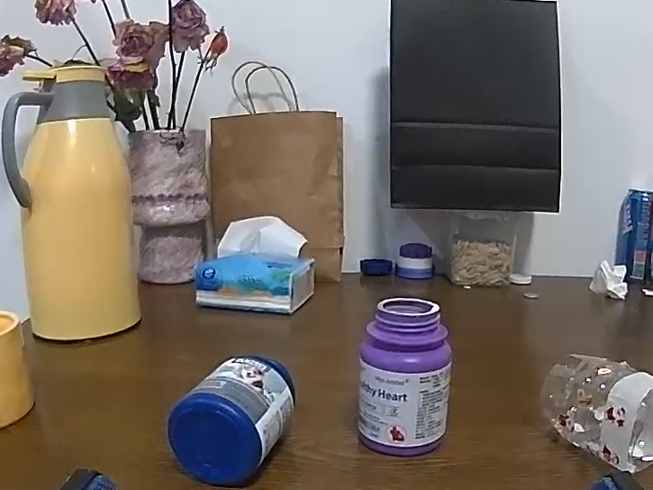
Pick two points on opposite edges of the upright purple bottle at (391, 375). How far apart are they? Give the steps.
Physical size ≈ 6.2 cm
Edge pixels: (359, 374), (450, 379)
Size in the image = sqrt((450 - 359)^2 + (379 - 374)^2) = 91 px
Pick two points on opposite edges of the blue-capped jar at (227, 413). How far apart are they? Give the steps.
Physical size ≈ 6.3 cm
Edge pixels: (191, 388), (275, 448)
Size in the image = sqrt((275 - 191)^2 + (448 - 388)^2) = 103 px
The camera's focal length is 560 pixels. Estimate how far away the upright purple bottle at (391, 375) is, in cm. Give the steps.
Distance = focal length * physical size / size in the image = 560 * 6.2 / 91 = 38.2 cm
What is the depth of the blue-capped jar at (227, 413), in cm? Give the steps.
Distance = focal length * physical size / size in the image = 560 * 6.3 / 103 = 34.3 cm
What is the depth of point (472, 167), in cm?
77.0
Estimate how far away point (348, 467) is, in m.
0.363
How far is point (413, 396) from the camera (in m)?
0.361
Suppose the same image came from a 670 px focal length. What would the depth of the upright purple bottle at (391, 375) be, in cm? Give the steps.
Distance = focal length * physical size / size in the image = 670 * 6.2 / 91 = 45.6 cm
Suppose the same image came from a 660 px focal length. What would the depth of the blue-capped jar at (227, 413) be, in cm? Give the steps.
Distance = focal length * physical size / size in the image = 660 * 6.3 / 103 = 40.4 cm
